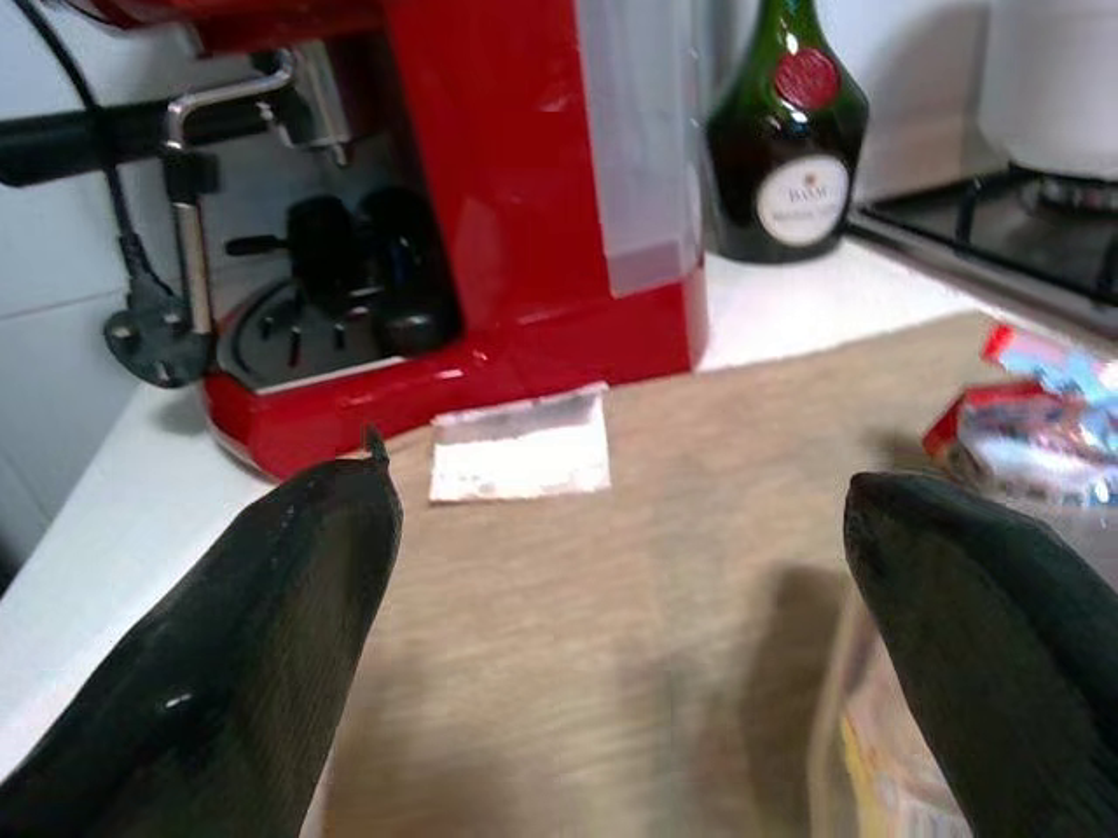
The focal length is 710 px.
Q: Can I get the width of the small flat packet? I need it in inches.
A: Approx. 2.9 in
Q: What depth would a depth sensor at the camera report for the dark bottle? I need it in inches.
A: Approx. 16.3 in
